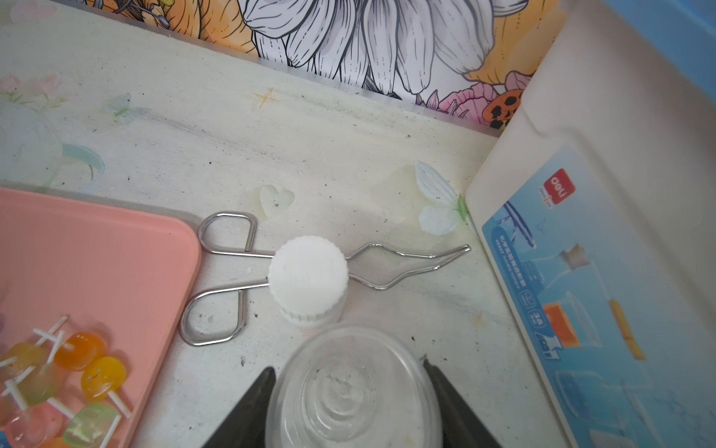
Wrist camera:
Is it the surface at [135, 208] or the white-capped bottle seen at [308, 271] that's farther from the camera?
surface at [135, 208]
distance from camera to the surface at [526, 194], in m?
0.174
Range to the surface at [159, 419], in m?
0.163
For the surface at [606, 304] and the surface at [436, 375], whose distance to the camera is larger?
surface at [606, 304]
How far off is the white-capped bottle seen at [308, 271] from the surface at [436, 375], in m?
0.074
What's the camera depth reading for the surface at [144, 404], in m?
0.162
